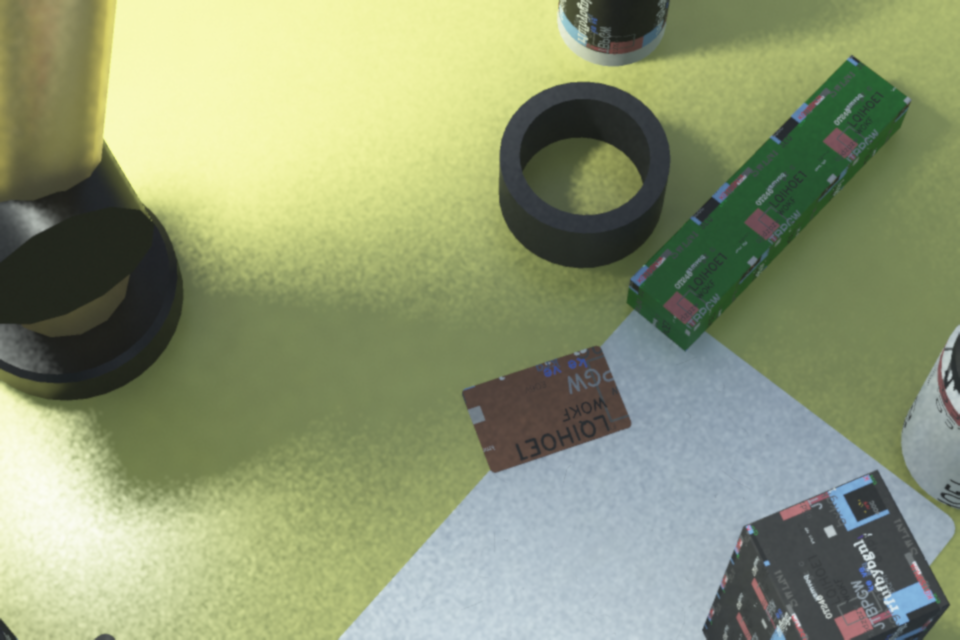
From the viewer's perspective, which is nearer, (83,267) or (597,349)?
(83,267)

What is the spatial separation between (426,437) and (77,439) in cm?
19.9

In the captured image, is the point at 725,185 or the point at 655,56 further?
the point at 655,56

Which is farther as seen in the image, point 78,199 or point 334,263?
point 334,263

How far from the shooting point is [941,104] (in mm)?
1246

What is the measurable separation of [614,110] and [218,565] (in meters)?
0.350

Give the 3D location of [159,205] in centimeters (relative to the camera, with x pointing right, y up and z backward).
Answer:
(-19.2, 6.9, -121.8)

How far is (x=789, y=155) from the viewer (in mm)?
1191

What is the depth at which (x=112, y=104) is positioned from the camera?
1245 mm

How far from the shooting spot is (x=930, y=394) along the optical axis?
107.8 centimetres

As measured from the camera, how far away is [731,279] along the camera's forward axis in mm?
1159

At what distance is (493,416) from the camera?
3.816 ft

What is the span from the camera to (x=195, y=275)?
120.0 centimetres

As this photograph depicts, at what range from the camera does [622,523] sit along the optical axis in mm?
1139

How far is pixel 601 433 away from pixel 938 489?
0.625 ft

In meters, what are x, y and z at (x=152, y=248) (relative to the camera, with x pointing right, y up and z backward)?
(-0.189, 0.041, -1.168)

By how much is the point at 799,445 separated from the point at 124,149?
44.2 cm

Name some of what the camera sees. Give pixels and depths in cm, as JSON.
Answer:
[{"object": "box", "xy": [767, 202], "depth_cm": 117.9}]
